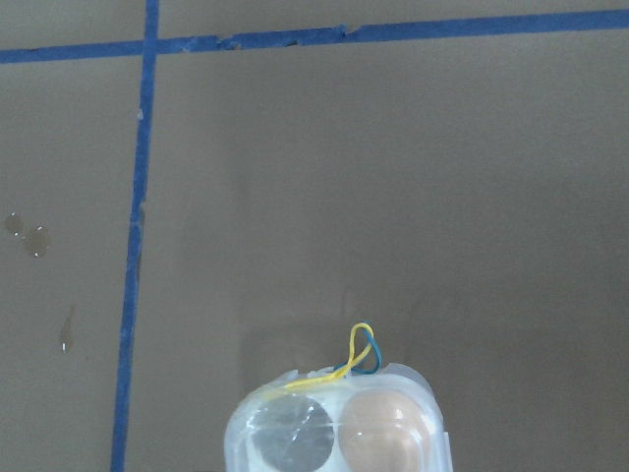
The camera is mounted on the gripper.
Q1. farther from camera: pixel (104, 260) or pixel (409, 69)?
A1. Pixel (104, 260)

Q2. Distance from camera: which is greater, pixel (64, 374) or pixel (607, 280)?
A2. Pixel (64, 374)

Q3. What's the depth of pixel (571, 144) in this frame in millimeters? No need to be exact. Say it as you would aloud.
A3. Two hundred thirty-six millimetres

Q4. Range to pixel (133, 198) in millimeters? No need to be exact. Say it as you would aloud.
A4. Two hundred ninety-four millimetres

